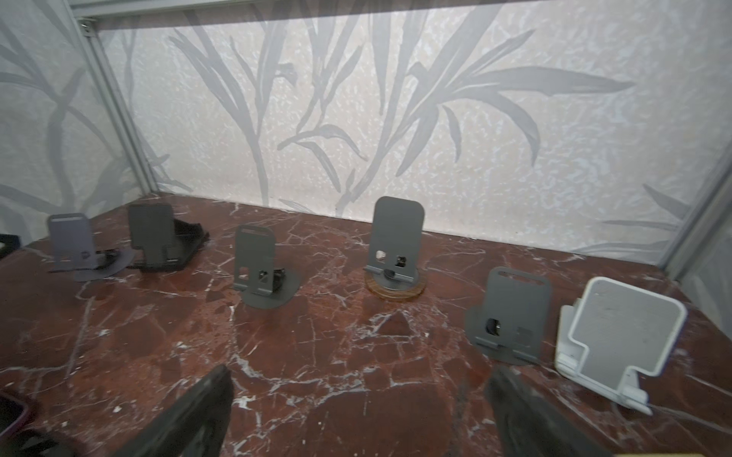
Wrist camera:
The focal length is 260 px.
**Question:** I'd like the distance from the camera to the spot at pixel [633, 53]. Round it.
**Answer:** Around 35 centimetres.

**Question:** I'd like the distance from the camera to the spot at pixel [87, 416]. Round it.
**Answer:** Around 25 centimetres.

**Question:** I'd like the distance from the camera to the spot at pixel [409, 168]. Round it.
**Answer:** Around 52 centimetres.

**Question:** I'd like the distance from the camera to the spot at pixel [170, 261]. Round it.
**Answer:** Around 42 centimetres.

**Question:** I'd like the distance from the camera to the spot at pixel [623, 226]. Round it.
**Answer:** Around 45 centimetres.

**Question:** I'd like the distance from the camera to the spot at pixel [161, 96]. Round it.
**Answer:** Around 63 centimetres.

